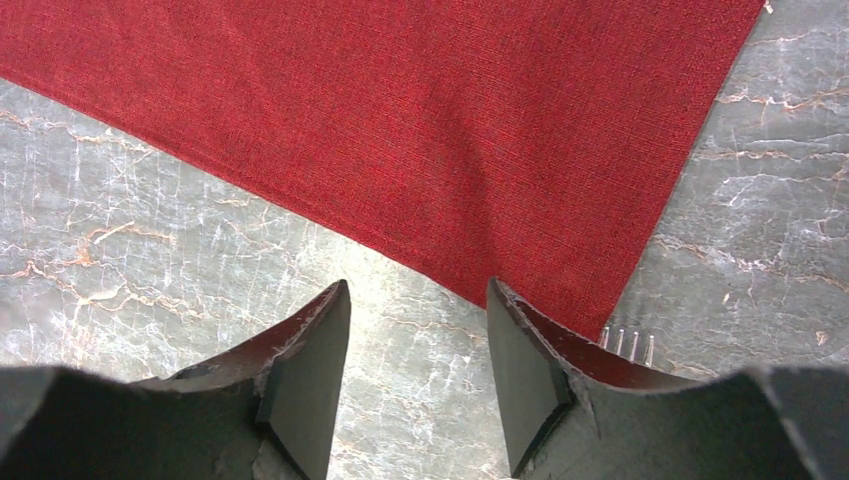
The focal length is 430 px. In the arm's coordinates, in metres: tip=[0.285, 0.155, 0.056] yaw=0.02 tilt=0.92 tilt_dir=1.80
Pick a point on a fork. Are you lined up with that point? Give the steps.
Fork: at (633, 346)
Where the gripper would land if lowered straight down: (446, 279)
Gap right in the picture ≈ 0.077 m
Gap up in the picture ≈ -0.027 m
Picture right, in the arm's axes = (cos(yaw), sin(yaw)) = (cos(0.02), sin(0.02)) = (1.000, 0.020)
Picture up, in the arm's axes = (-sin(yaw), cos(yaw)) = (-0.020, 1.000)
Move = gap right × picture right + gap up × picture up = 0.077 × (1.000, 0.020) + (-0.027) × (-0.020, 1.000) = (0.078, -0.025) m
New position = tip + move = (0.285, 0.155) + (0.078, -0.025) = (0.363, 0.130) m
Length of the move = √(0.078² + (-0.025)²) = 0.082 m
Lined up (within 0.02 m)? 0.082 ≥ 0.02, so no
